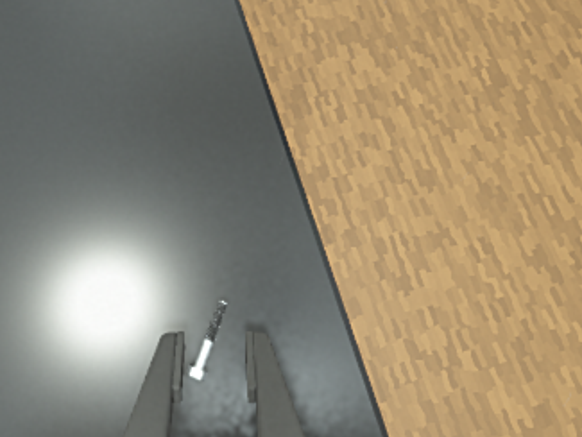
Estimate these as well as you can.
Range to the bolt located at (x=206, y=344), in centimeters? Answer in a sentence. In camera coordinates, the bolt located at (x=206, y=344) has a depth of 13.8 centimeters.
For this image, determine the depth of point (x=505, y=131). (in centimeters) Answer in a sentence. From the viewpoint of this photo, point (x=505, y=131) is 91.3 centimeters away.
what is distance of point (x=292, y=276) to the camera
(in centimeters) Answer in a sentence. Measured from the camera, point (x=292, y=276) is 14.7 centimeters away.
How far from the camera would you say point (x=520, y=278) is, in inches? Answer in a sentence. The depth of point (x=520, y=278) is 34.4 inches.
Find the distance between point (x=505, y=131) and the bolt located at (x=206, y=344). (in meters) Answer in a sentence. As the crow flies, point (x=505, y=131) to the bolt located at (x=206, y=344) is 0.882 meters.
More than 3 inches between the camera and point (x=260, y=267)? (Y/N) Y
